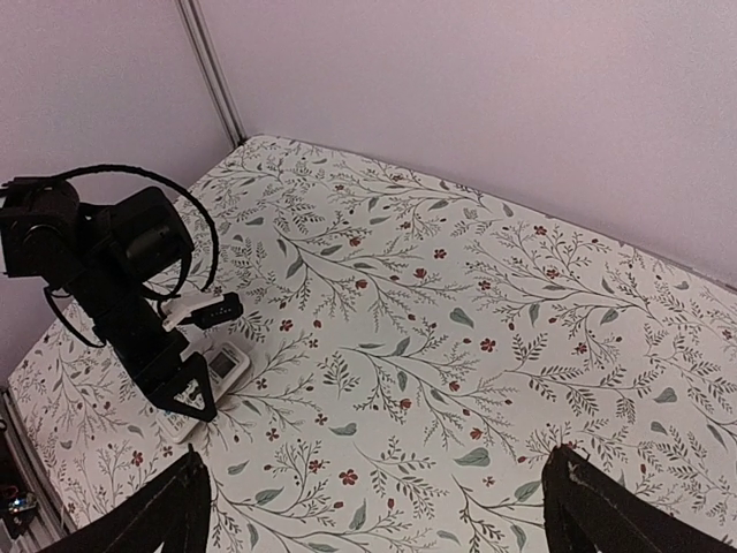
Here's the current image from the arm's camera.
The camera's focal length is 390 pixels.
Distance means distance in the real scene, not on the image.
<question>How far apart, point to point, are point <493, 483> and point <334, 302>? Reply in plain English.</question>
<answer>275 mm</answer>
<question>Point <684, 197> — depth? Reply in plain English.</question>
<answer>The camera is 380 mm from point <684, 197>.</answer>
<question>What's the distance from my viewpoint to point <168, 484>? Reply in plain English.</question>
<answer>About 73 mm from the camera.</answer>
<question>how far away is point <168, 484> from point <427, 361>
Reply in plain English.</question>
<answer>Around 355 mm.</answer>
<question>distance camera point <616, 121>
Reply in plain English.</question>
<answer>It's about 379 mm away.</answer>
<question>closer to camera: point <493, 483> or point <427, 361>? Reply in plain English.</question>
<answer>Point <493, 483>, by the look of it.</answer>
